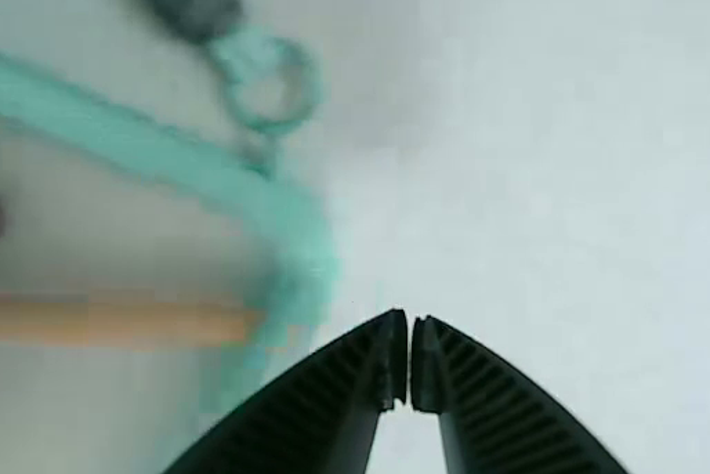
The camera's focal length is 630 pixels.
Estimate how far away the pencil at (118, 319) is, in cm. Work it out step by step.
Actual size ~ 1.2 cm
Edges: (118, 346), (119, 302)
Apparent size = sqrt((119 - 118)**2 + (346 - 302)**2) = 44 px
Distance from the camera = focal length * actual size / apparent size = 630 * 1.2 / 44 = 17.2 cm
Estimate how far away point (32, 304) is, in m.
0.164
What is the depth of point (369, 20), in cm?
16.1
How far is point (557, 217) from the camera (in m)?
0.185
